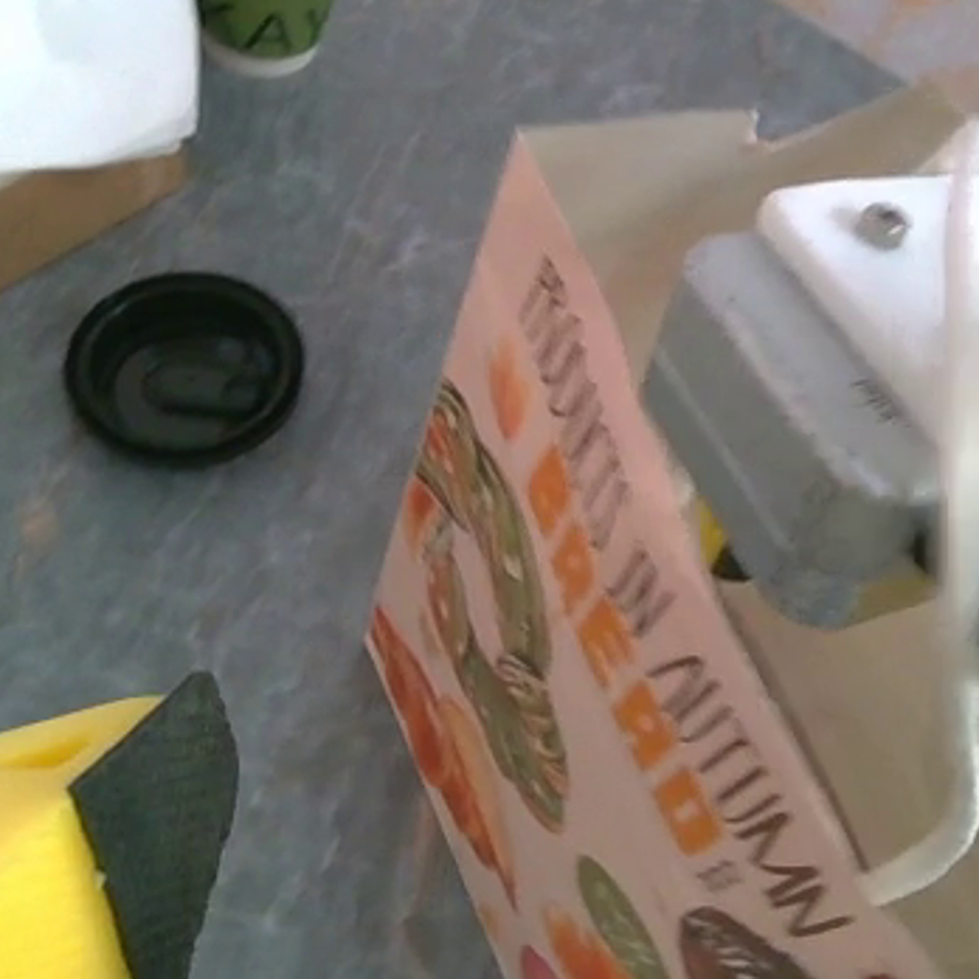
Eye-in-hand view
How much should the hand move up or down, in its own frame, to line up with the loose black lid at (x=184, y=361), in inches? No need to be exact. Down: 5 in.
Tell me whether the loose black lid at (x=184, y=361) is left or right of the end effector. Left.
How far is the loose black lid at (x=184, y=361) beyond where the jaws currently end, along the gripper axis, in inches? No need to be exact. Approximately 13 in.
